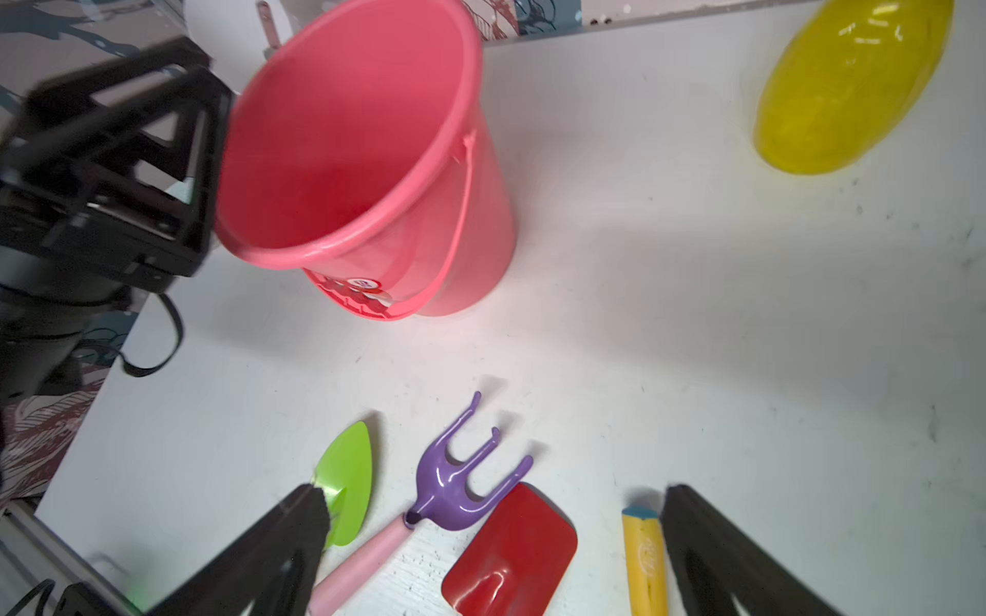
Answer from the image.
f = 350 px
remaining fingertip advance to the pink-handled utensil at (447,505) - 12 centimetres
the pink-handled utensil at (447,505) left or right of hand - left
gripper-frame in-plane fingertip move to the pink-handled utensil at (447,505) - left 4 centimetres and down 18 centimetres
